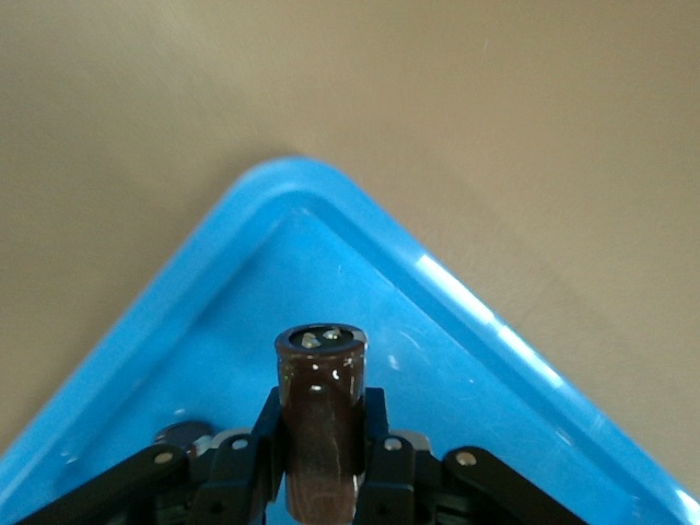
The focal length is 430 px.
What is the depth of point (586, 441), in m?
0.23
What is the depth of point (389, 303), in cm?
23.4
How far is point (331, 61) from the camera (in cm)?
21.4
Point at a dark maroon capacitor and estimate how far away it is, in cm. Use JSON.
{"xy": [319, 356], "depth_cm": 12.6}
